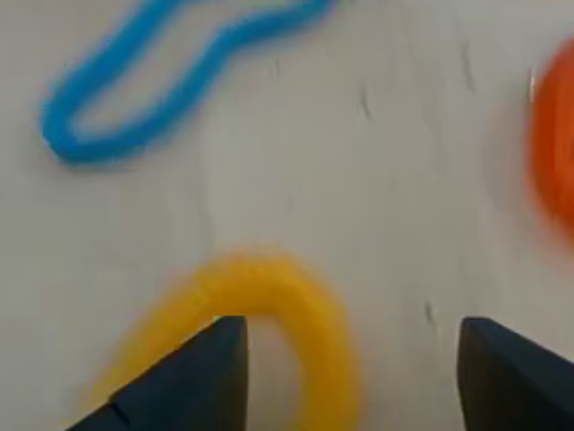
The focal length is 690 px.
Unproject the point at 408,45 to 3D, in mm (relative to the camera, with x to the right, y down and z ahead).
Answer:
(26, -37, 150)

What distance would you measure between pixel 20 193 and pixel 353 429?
7.6 centimetres

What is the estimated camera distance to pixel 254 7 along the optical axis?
0.501 feet

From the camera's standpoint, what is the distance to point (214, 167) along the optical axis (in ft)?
0.444

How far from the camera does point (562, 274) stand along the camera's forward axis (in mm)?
128

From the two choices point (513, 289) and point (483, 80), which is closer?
point (513, 289)

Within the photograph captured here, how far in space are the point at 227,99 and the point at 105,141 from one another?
2.6 cm

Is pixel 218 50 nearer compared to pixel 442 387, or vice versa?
pixel 442 387

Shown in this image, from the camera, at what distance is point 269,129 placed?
0.458 feet

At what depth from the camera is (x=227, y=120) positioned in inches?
5.52

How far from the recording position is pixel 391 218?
132 millimetres

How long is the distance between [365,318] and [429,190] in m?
0.029

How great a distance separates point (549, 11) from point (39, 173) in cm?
11.5

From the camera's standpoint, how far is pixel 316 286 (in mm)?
125

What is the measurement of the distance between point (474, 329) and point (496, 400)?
0.014 metres

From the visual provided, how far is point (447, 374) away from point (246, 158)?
0.182 feet

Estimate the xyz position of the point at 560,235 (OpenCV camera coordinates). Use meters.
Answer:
(0.052, 0.004, 0.132)

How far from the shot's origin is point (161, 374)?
8.2 centimetres

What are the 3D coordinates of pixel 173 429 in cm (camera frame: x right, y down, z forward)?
(-1.1, 2.1, 6.7)

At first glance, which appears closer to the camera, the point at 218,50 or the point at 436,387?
the point at 436,387

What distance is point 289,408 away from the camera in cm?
11.6
